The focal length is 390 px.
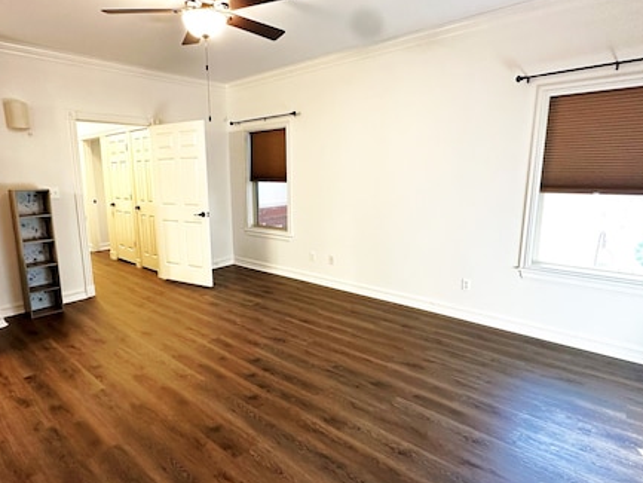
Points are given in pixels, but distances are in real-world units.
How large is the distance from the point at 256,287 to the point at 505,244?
2.84 m

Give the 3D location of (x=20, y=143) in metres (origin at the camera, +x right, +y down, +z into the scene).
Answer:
(-3.18, -1.03, 3.77)

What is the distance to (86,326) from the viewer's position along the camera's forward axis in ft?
11.8

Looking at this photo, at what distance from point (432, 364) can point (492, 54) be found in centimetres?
269

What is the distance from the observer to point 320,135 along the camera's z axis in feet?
15.7

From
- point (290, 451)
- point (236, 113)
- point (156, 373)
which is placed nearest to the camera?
point (290, 451)

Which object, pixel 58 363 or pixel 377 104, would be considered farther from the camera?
pixel 377 104

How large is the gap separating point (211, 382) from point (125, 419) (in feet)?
2.00

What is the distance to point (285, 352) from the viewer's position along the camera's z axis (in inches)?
125

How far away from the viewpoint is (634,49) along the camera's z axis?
2.96 m

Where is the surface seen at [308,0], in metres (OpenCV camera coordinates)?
(-0.12, -1.85, 2.99)

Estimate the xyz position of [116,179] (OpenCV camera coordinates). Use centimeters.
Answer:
(-341, -103, 608)

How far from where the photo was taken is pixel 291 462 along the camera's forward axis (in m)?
2.00

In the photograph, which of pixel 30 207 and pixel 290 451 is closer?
pixel 290 451

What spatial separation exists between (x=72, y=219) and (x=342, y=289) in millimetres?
3329

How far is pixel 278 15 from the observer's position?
3.24m

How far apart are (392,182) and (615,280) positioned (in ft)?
6.73

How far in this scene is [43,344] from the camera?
10.5ft

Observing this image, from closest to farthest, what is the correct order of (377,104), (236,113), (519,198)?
(519,198)
(377,104)
(236,113)

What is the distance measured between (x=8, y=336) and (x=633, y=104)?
18.1ft

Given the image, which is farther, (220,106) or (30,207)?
(220,106)

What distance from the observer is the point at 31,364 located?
9.33 ft

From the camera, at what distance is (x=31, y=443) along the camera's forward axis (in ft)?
6.62
